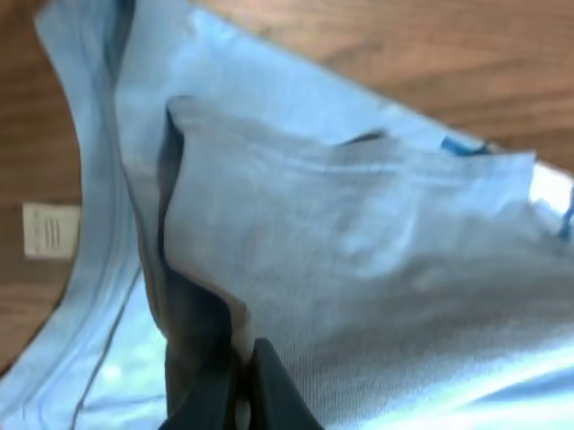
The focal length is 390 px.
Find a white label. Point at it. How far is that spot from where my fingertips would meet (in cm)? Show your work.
Where the fingertips would meet: pixel (240, 353), depth ≈ 9.5 cm
White label: pixel (50, 220), depth ≈ 17.3 cm
Forward = object depth − fingertip depth = 17.3 − 9.5 = 7.8 cm
Right of the fingertips ≈ -8.6 cm
Down from the fingertips ≈ -3.2 cm
Total distance = √(forward² + right² + down²) = √(7.8² + (-8.6)² + (-3.2)²) = 12.0 cm
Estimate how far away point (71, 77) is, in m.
0.151
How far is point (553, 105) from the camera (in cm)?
20.8
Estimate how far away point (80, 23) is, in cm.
14.5
